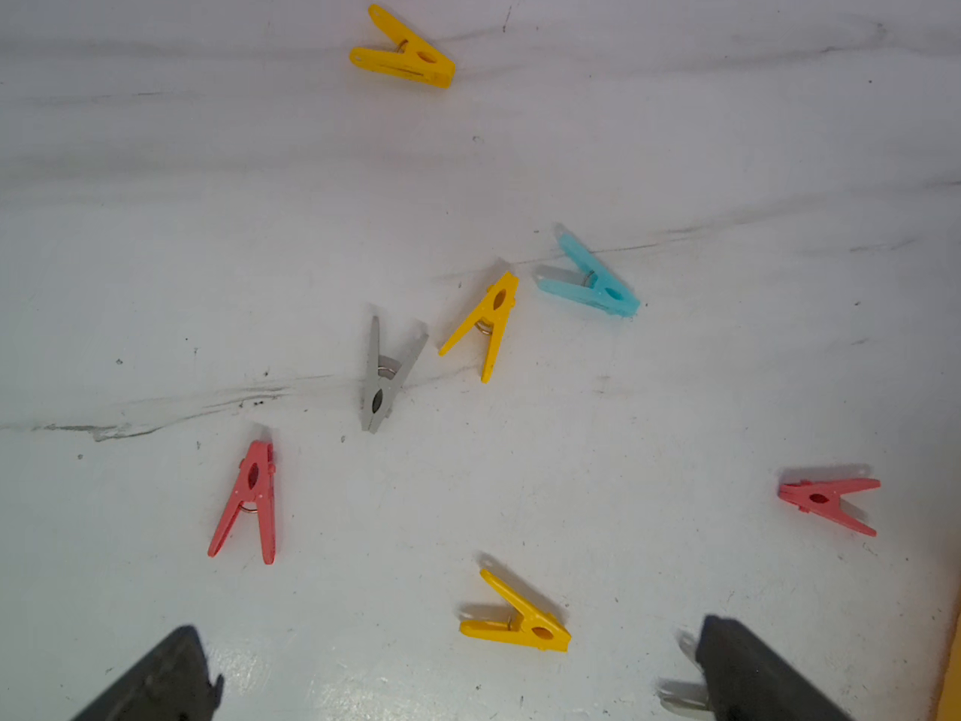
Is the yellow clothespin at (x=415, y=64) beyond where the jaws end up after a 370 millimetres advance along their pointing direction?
no
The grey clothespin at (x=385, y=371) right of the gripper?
no
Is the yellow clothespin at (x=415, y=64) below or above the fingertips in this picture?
above
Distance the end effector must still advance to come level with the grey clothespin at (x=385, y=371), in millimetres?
171 millimetres
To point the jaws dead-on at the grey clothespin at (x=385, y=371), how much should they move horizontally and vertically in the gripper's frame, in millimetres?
left by 27 millimetres, down by 39 millimetres
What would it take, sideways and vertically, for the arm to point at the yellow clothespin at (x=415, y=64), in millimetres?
left by 12 millimetres, up by 96 millimetres
